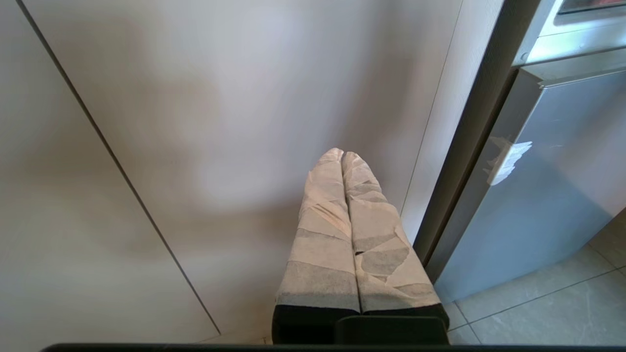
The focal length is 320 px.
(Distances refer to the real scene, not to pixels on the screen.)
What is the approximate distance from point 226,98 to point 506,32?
1.365 ft

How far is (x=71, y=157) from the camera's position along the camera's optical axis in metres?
0.383

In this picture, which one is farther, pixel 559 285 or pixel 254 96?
pixel 559 285

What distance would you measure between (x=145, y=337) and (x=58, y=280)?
1.039 feet

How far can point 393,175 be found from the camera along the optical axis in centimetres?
61.4

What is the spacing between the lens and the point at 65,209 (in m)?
0.433

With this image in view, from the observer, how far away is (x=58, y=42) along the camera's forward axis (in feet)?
0.990

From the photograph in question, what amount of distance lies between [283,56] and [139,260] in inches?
16.83

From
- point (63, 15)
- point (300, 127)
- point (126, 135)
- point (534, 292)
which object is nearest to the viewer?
point (63, 15)

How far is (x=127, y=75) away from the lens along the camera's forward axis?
0.341 meters

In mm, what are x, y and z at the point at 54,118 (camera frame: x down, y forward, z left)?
(-66, 347, 278)

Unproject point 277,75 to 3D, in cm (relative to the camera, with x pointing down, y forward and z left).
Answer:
(-12.9, 39.5, 4.2)

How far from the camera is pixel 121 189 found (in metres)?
0.439

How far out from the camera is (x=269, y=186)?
20.69 inches

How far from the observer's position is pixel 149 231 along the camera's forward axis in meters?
0.514

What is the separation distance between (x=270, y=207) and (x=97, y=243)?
273 millimetres

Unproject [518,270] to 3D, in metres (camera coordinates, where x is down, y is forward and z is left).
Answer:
(0.295, 1.025, -0.670)

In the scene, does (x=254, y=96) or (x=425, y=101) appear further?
(x=425, y=101)

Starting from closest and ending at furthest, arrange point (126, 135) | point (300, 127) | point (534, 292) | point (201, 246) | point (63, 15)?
point (63, 15) < point (126, 135) < point (300, 127) < point (201, 246) < point (534, 292)

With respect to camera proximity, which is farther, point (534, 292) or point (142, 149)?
point (534, 292)

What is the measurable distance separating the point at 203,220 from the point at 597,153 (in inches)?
29.64

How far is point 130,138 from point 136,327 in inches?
20.98

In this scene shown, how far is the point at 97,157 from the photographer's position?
15.54 inches
